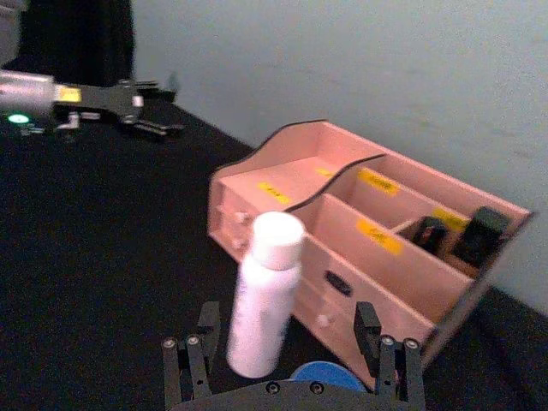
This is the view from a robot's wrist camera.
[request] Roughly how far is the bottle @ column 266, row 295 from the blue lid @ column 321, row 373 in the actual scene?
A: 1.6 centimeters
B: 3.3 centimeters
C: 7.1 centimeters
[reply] C
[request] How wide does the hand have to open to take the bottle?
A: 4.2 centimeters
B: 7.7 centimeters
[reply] A
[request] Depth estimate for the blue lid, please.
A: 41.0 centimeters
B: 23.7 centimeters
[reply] B
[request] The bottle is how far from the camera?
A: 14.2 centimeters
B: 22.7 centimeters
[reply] B
